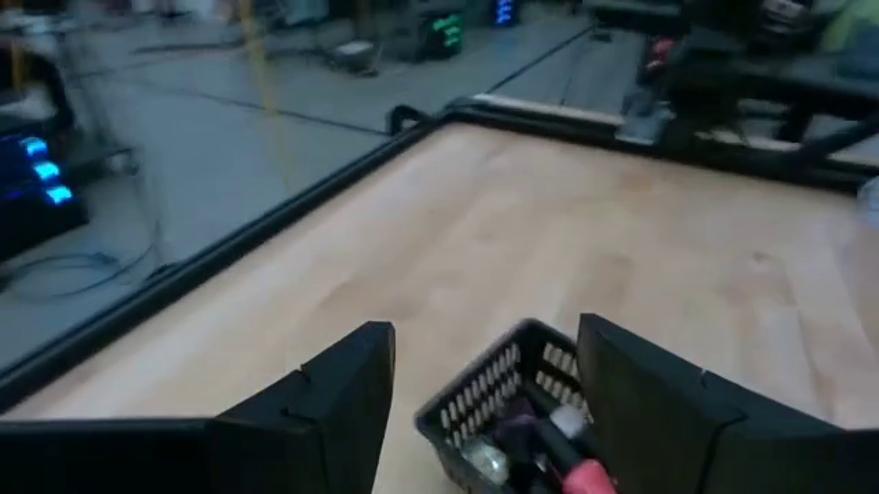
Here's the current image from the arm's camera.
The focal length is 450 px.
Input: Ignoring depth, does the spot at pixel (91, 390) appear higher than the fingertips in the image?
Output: No.
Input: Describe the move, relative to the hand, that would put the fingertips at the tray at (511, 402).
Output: Right by 1.3 inches, down by 5.2 inches and forward by 5.4 inches.
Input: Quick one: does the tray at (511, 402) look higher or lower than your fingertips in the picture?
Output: Lower.
